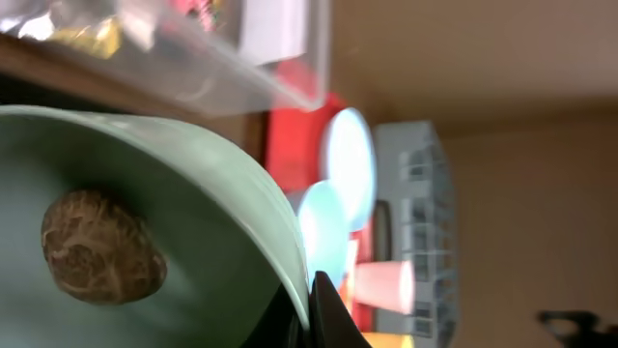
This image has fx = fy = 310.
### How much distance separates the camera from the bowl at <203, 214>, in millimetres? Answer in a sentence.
The distance between the lens and the bowl at <203, 214> is 114 mm.

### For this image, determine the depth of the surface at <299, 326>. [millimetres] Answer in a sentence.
From where the picture was taken, the surface at <299, 326> is about 68 mm away.

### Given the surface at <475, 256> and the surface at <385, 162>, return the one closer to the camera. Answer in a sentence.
The surface at <475, 256> and the surface at <385, 162> differ in depth, and the closer of them is the surface at <385, 162>.

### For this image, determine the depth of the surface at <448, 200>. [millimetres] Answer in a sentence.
The camera sees the surface at <448, 200> at a depth of 856 mm.

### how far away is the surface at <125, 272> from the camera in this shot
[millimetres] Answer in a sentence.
The range from the camera to the surface at <125, 272> is 106 mm.

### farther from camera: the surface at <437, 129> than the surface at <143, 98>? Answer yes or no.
Yes

